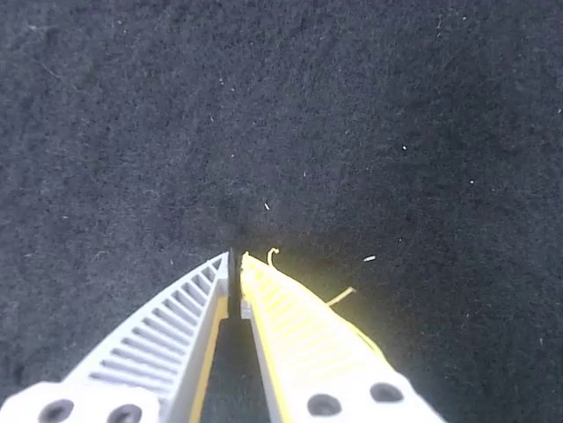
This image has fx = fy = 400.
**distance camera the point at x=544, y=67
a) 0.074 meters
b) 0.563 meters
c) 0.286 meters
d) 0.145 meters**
d)

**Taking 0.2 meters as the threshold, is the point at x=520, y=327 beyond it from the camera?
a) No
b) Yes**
a)

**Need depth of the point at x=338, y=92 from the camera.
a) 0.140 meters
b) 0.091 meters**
a)

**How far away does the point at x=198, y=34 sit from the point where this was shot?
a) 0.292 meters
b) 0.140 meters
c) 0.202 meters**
b)

